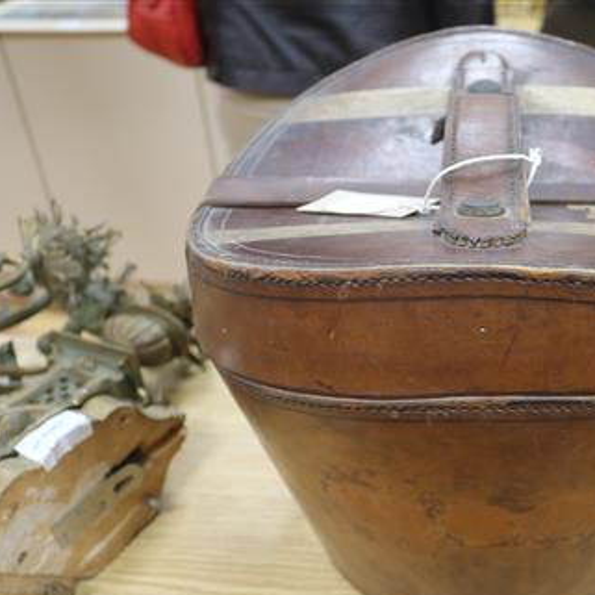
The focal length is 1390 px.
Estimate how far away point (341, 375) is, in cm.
66.7
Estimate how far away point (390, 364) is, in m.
0.657
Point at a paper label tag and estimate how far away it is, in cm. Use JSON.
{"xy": [364, 204], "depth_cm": 71.9}
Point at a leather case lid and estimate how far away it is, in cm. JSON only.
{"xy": [579, 189], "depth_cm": 74.4}
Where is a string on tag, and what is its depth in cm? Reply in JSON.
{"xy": [479, 160], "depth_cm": 72.0}
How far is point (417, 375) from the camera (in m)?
0.658
